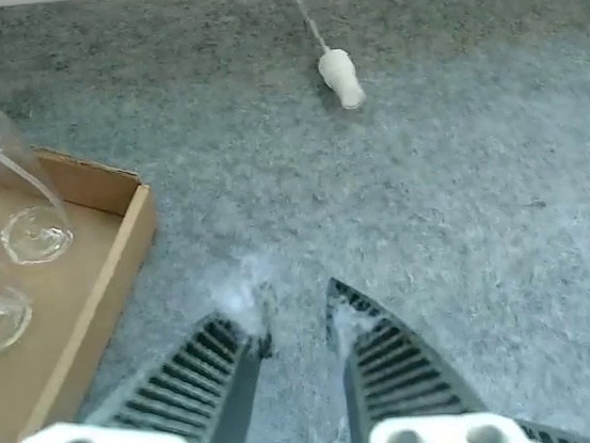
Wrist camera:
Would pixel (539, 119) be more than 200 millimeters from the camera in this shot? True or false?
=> True.
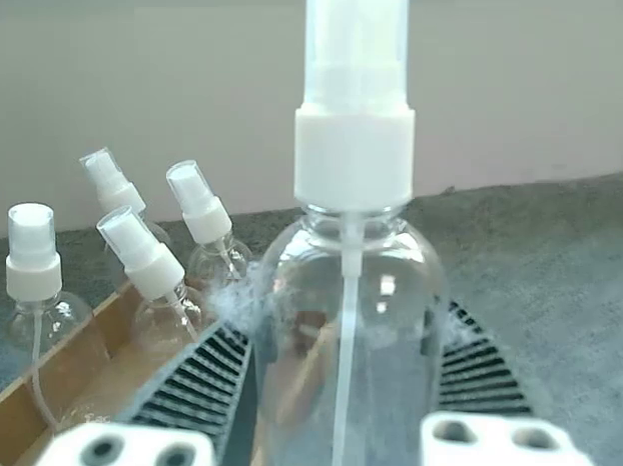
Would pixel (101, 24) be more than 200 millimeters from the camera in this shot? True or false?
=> True.
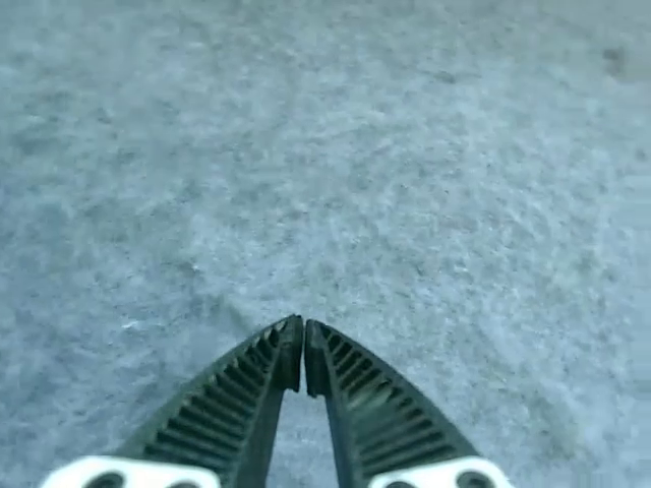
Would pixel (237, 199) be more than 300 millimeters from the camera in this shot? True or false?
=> False.
